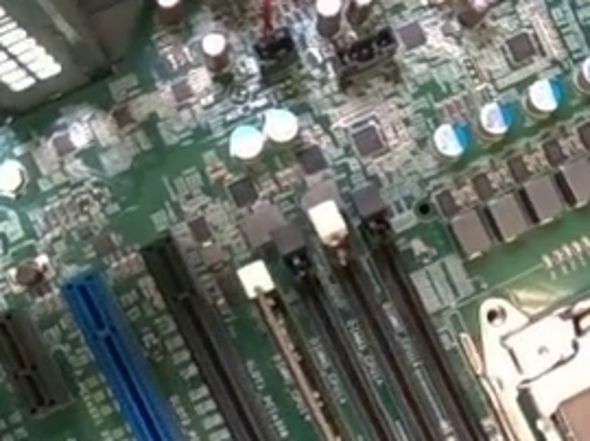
Can you tell how far point (208, 418) is from the camera, in centimetres? Roughly is fine.

21

What is the true 3D distance from point (206, 263) to point (324, 324), in centimetres? Roughly is fine.

3

Quick sanity check: point (387, 308) more than 9 centimetres out from the camera? Return a boolean.

True

What's the distance from my viewpoint to point (324, 324), in centimetres? Roughly is fine.

21

Estimate the distance from the camera to point (374, 197). Answer in centimetres. Roughly is fine.

20

How far does point (387, 308) sit from point (403, 42), in centimetres? Roughly is fine.

7

What's the distance from my viewpoint to point (300, 184), in centimetres? Roughly is fine.

22

From the camera, how far is point (403, 42), in centimetres? Roughly is fine.

22

